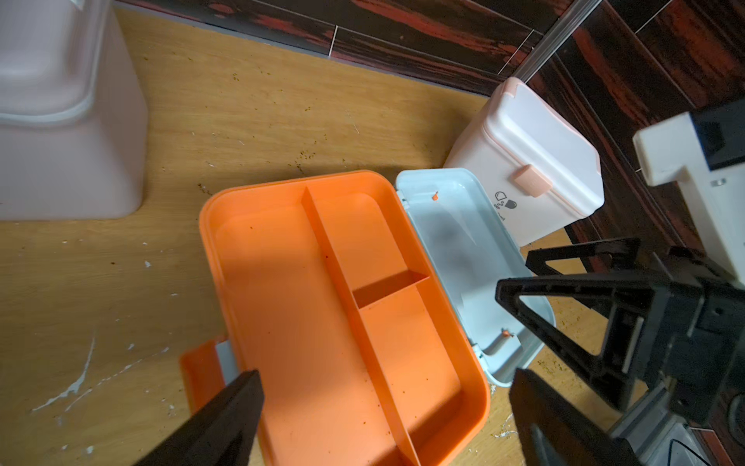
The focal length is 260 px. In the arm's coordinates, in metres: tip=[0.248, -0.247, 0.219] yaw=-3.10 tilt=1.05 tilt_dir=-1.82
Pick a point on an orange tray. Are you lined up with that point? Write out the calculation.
Orange tray: at (342, 321)
Where the gripper would land if lowered vertically: (314, 389)
Gap right in the image ≈ 0.015 m
Gap up in the image ≈ 0.042 m
Image right, in the arm's axes = (cos(yaw), sin(yaw)) = (cos(-3.10), sin(-3.10)) = (-0.999, -0.042)
Image up, in the arm's axes = (-sin(yaw), cos(yaw)) = (0.042, -0.999)
Move = gap right · image right + gap up · image up = 0.015 · (-0.999, -0.042) + 0.042 · (0.042, -0.999) = (-0.013, -0.043) m
Target = tip + move = (0.248, -0.247) + (-0.013, -0.043) = (0.235, -0.290) m
Length of the move = √((-0.013)² + (-0.043)²) = 0.045 m
Lined up (within 0.02 m)? 0.045 ≥ 0.02, so no
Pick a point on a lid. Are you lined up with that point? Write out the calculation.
Lid: at (524, 125)
Where the gripper would land if lowered vertically: (314, 389)
Gap right in the image ≈ 0.241 m
Gap up in the image ≈ 0.303 m
Image right, in the arm's axes = (cos(yaw), sin(yaw)) = (cos(-3.10), sin(-3.10)) = (-0.999, -0.042)
Image up, in the arm's axes = (-sin(yaw), cos(yaw)) = (0.042, -0.999)
Move = gap right · image right + gap up · image up = 0.241 · (-0.999, -0.042) + 0.303 · (0.042, -0.999) = (-0.228, -0.313) m
Target = tip + move = (0.248, -0.247) + (-0.228, -0.313) = (0.020, -0.560) m
Length of the move = √((-0.228)² + (-0.313)²) = 0.387 m
Lined up (within 0.02 m)? 0.387 ≥ 0.02, so no
